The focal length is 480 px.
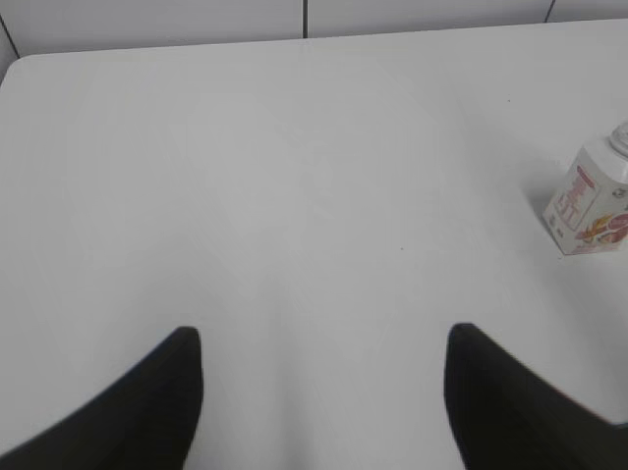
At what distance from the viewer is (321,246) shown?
0.451m

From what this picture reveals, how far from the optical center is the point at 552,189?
1.663 ft

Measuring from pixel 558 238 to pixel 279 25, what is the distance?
0.467m

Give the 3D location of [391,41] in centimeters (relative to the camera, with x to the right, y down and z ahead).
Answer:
(11.3, -28.2, 69.8)

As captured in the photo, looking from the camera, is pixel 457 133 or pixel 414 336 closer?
pixel 414 336

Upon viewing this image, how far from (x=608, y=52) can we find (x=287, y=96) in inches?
19.34

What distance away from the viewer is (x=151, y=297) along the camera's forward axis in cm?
41.2

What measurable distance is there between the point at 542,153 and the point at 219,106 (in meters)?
0.381

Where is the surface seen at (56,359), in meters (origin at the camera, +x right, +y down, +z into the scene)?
(-0.196, 0.095, 0.375)

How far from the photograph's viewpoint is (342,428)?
34.6 cm

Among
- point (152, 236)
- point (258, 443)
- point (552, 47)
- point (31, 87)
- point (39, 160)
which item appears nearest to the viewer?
point (258, 443)

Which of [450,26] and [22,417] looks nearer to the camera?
[22,417]

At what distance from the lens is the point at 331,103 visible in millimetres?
597

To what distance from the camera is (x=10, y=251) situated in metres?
0.441

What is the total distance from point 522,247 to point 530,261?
16 millimetres

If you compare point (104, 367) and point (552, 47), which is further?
point (552, 47)

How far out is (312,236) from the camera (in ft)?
1.504

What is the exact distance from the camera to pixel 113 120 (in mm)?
567

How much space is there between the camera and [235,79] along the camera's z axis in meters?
0.626

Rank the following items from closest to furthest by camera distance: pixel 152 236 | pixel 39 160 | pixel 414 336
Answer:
1. pixel 414 336
2. pixel 152 236
3. pixel 39 160

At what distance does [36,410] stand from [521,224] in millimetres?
439

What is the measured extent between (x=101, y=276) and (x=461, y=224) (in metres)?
0.335

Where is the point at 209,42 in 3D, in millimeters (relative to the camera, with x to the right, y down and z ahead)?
(-149, -276, 688)
